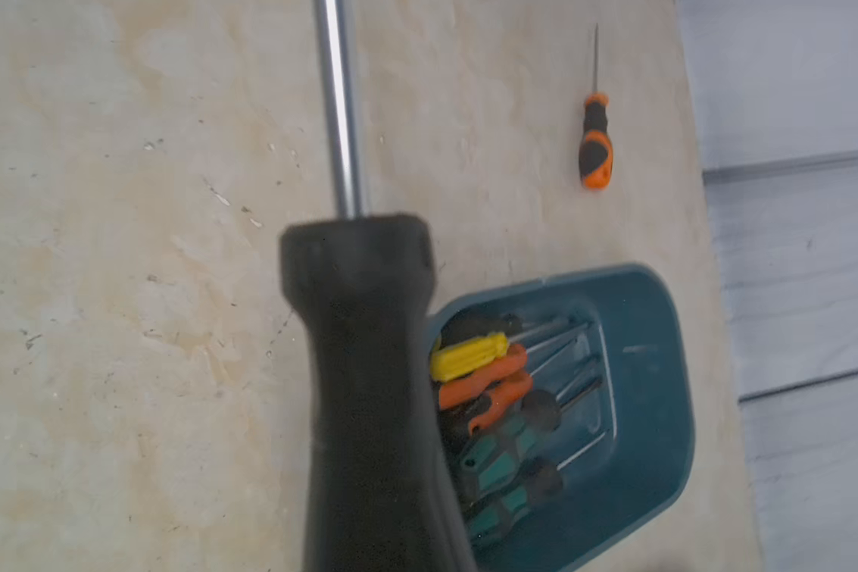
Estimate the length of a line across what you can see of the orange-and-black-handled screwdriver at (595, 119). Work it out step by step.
True size ~ 15.2 cm
Endpoints: (595, 26), (595, 190)
Apparent size = 190 - 26 = 164 px
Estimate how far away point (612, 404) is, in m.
0.424
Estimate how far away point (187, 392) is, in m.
0.262
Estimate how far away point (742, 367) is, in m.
0.554
